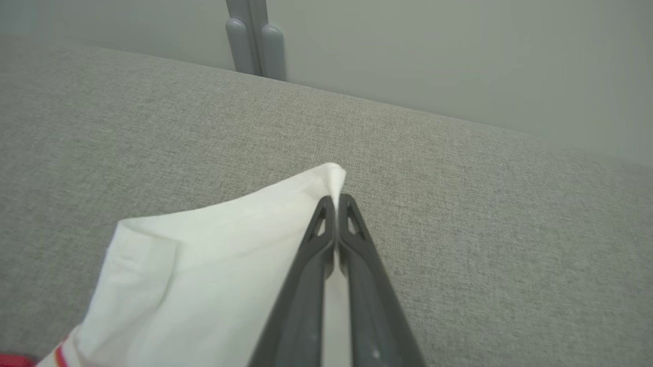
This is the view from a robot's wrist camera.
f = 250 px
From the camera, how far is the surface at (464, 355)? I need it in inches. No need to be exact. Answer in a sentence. Looking through the camera, the surface at (464, 355) is about 5 in away.
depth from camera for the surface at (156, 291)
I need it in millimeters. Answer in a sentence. The distance between the lens and the surface at (156, 291) is 110 mm.
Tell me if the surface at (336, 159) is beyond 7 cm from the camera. Yes.
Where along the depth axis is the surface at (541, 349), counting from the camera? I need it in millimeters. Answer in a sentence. In camera coordinates, the surface at (541, 349) has a depth of 125 mm.
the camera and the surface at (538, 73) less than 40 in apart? Yes.
